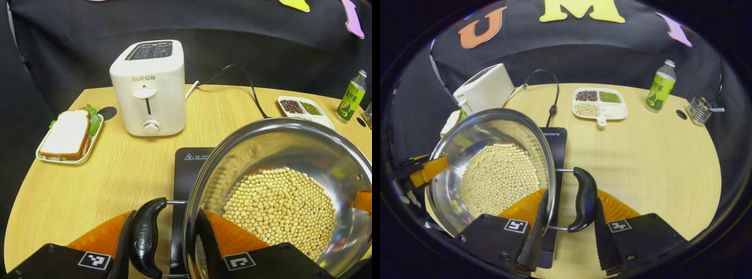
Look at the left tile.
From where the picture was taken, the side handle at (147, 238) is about 0.102 meters away.
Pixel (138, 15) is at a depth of 0.355 meters.
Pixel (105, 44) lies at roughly 0.407 meters from the camera.
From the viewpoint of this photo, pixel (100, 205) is 0.225 meters away.
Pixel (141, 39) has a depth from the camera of 0.414 meters.
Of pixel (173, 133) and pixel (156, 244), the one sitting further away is pixel (173, 133).
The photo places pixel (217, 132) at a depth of 0.347 meters.
